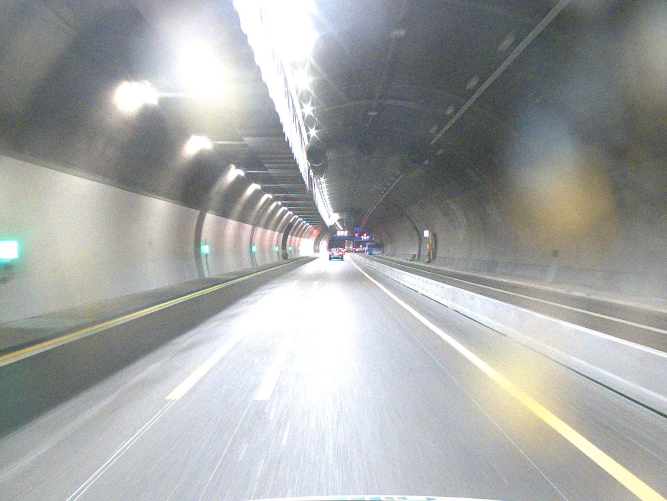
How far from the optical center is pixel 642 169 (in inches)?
841

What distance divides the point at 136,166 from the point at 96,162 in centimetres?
306

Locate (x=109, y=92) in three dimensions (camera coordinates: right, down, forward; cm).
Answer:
(-497, -333, 1501)

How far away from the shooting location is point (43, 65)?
12085 mm

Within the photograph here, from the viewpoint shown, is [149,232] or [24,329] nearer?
[24,329]

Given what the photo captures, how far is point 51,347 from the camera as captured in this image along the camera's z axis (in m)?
10.4

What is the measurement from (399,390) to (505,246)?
35.2m

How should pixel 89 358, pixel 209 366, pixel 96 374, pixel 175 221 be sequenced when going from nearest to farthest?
1. pixel 96 374
2. pixel 209 366
3. pixel 89 358
4. pixel 175 221

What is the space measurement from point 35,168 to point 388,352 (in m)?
8.37

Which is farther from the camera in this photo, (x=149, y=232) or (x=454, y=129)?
(x=454, y=129)

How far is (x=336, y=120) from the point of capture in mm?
35165

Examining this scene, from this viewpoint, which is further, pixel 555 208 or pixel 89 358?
pixel 555 208

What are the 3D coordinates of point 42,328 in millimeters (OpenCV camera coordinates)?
(-5151, 1318, 12024)

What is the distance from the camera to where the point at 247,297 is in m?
20.9

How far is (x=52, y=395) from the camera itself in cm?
706

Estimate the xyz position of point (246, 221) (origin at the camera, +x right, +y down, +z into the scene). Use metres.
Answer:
(-5.94, -1.91, 46.13)

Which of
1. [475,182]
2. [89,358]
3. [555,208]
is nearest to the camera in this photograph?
[89,358]

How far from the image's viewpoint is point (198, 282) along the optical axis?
28.5 meters

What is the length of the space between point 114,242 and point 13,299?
6.50m

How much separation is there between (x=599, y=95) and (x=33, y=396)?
18442 millimetres

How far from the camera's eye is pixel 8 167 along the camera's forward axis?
41.8 feet

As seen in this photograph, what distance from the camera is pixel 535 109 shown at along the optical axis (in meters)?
24.8

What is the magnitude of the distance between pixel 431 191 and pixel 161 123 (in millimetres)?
39140
